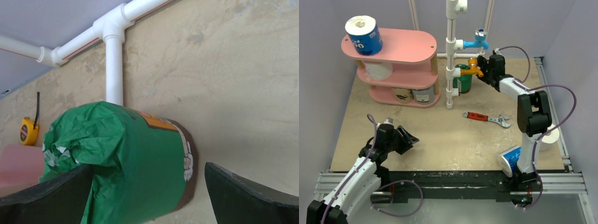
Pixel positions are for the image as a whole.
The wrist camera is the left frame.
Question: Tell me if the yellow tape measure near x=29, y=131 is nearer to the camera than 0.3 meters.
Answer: No

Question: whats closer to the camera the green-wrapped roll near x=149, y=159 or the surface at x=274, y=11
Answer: green-wrapped roll near x=149, y=159

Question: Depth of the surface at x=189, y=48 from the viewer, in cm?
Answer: 25.7

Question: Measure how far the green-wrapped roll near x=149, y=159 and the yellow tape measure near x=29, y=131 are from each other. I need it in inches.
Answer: 16.0

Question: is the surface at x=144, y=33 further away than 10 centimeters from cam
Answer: Yes

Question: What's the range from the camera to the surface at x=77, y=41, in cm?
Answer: 36.6

